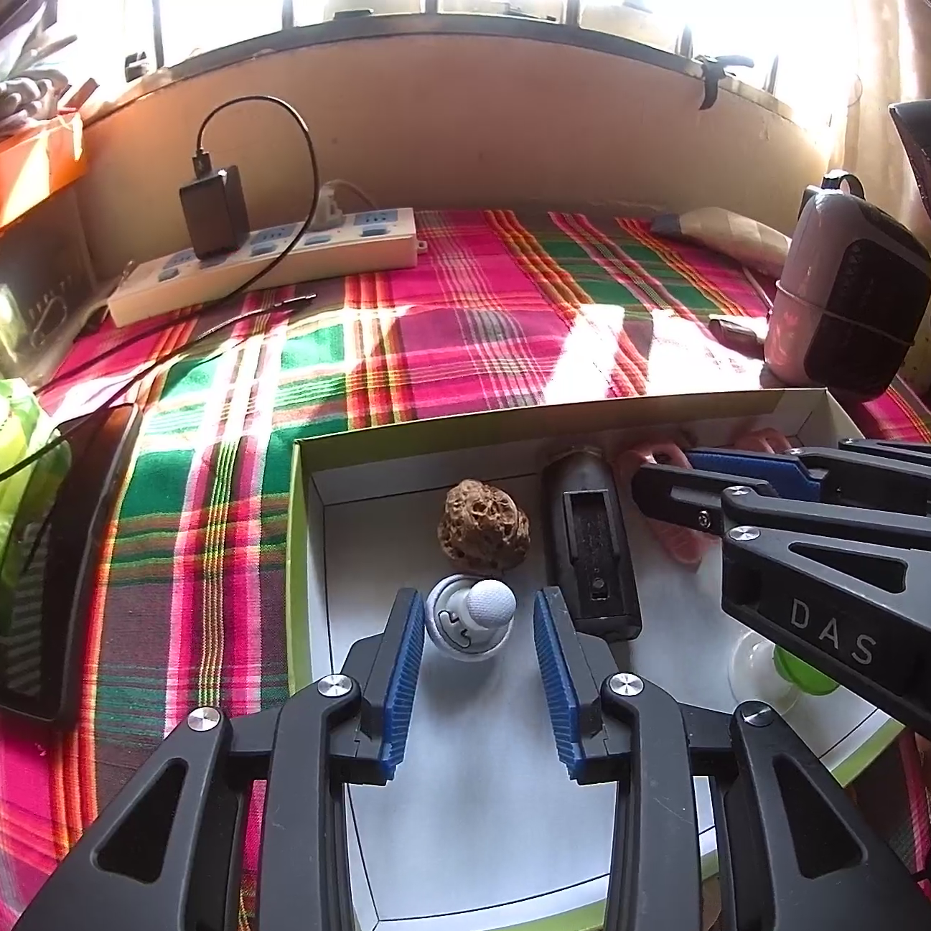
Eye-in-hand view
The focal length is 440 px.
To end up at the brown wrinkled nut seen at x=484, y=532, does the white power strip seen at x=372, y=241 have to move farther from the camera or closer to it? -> Closer.
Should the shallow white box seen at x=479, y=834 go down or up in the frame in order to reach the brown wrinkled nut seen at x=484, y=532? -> Up.
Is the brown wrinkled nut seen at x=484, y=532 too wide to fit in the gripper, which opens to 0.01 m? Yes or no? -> Yes.
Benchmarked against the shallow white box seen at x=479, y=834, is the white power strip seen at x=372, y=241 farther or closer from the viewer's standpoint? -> Farther.
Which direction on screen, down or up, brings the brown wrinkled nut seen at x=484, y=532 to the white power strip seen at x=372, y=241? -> Up.
